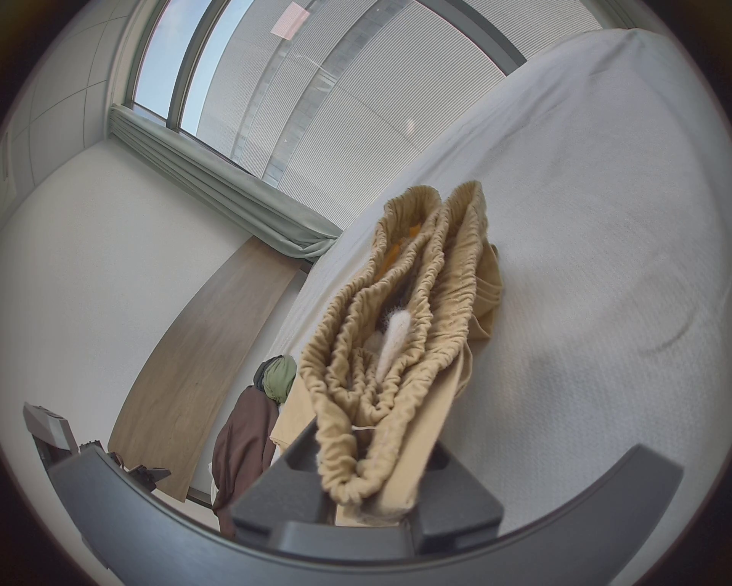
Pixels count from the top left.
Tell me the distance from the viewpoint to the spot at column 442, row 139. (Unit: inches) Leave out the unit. 22.6
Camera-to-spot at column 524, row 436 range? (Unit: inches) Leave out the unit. 2.4
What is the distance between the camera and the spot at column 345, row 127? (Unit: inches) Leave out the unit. 33.2
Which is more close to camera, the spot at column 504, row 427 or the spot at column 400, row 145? spot at column 504, row 427
